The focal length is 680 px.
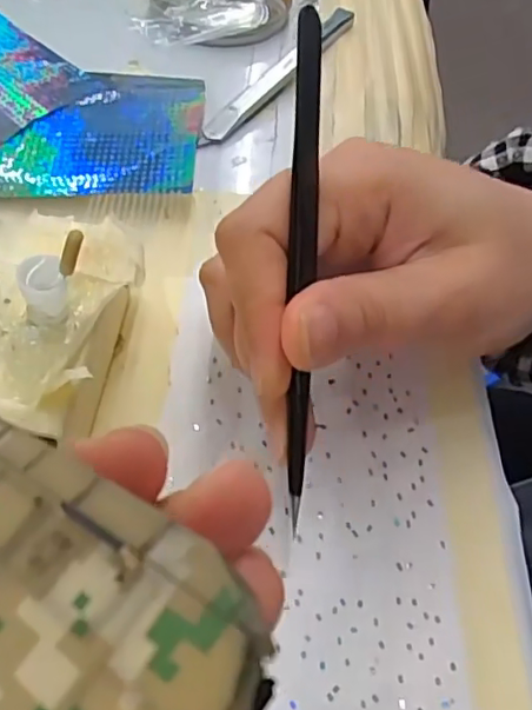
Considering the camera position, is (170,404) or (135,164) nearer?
(170,404)

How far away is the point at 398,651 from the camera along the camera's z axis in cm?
18.5

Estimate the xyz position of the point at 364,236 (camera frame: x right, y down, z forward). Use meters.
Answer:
(0.026, -0.032, 0.187)

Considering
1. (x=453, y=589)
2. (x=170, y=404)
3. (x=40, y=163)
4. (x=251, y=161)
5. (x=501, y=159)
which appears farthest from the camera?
(x=251, y=161)

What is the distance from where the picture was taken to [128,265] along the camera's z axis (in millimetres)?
208

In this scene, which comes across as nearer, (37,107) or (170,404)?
(170,404)

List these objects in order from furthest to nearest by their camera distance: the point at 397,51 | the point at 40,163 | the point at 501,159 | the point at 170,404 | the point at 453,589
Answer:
1. the point at 397,51
2. the point at 40,163
3. the point at 501,159
4. the point at 170,404
5. the point at 453,589

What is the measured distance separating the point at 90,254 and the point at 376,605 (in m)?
0.13

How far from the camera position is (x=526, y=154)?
0.781 feet

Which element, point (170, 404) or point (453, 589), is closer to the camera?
point (453, 589)

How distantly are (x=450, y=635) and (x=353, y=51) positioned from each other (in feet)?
0.91

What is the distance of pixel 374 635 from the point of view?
0.614 ft

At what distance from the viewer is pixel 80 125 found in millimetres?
291

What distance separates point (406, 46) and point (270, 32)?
73 mm

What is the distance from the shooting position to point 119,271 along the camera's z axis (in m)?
0.21

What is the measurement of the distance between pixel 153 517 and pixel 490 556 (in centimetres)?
17.4

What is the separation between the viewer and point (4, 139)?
286 millimetres

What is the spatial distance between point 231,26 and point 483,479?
0.26 metres

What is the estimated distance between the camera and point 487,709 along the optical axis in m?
0.18

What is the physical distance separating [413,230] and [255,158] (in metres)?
0.14

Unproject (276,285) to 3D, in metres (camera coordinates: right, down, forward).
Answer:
(0.002, -0.017, 0.170)

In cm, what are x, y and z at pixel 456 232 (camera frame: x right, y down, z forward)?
(5.0, -3.3, 18.7)

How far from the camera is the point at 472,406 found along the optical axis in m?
0.23
